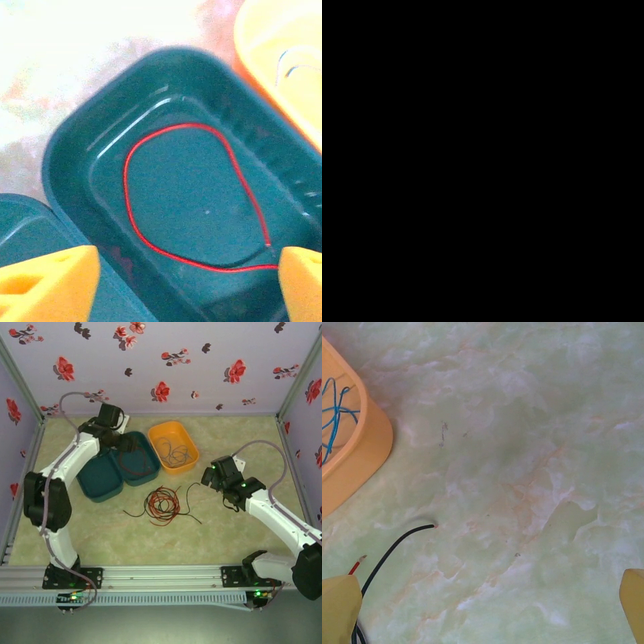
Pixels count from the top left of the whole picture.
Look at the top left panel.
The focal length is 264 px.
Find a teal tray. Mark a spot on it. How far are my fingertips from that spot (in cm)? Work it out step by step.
Where the fingertips would meet: at (188, 243), depth ≈ 9.5 cm
Teal tray: at (72, 168), depth ≈ 21.1 cm
Forward = object depth − fingertip depth = 21.1 − 9.5 = 11.6 cm
Right of the fingertips ≈ -9.3 cm
Down from the fingertips ≈ -2.4 cm
Distance = √(forward² + right² + down²) = √(11.6² + (-9.3)² + (-2.4)²) = 15.1 cm
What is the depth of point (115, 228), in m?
0.232
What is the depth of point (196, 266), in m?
0.233
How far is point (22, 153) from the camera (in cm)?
25.1
